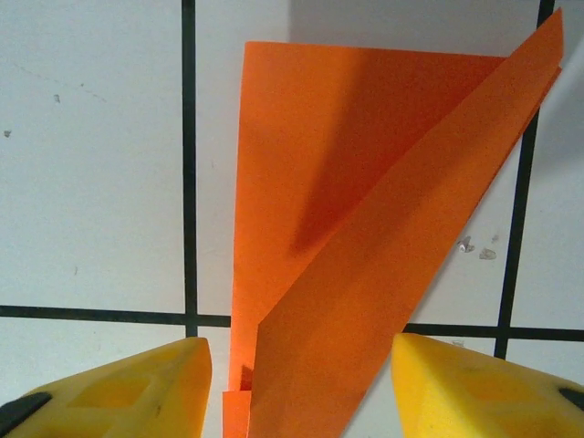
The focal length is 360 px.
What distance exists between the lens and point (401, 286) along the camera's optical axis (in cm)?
10.5

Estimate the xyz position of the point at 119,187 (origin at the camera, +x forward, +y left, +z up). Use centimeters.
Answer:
(11.0, 5.3, 1.1)

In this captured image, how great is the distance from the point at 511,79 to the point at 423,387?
8.6 cm

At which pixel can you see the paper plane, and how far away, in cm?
(347, 182), 10.4 cm

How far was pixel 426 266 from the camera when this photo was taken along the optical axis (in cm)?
10.6

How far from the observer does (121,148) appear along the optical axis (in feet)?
0.355

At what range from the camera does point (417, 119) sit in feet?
0.329

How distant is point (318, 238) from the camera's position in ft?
0.351

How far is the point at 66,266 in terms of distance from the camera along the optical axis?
11.5 cm

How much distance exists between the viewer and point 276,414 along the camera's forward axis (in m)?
0.107

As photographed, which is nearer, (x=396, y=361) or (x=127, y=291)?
(x=396, y=361)

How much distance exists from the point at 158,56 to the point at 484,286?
12.0 cm

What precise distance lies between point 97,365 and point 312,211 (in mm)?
89

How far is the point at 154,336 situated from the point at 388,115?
10.0cm

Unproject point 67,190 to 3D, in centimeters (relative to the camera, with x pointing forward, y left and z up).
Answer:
(11.1, 7.0, 1.0)

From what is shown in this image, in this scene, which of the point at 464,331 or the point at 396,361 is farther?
the point at 464,331

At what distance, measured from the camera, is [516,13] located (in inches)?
3.92
